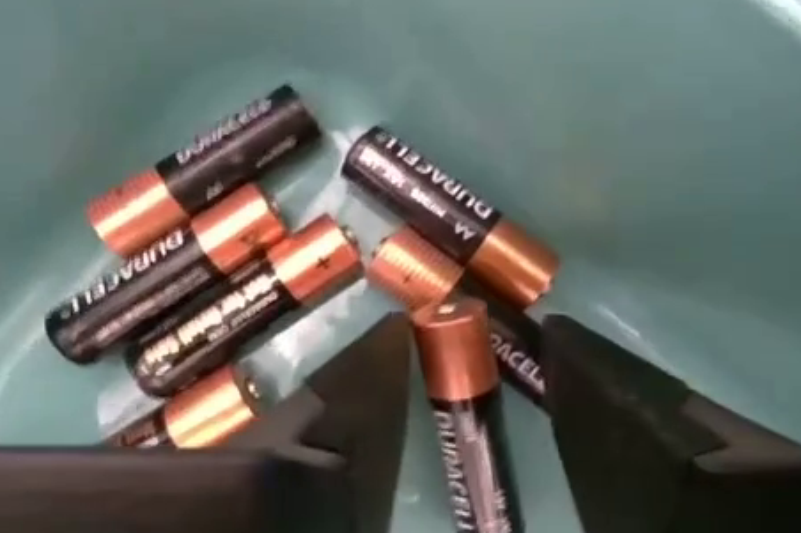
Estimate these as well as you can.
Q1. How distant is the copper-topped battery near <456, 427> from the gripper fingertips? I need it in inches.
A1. 0.6

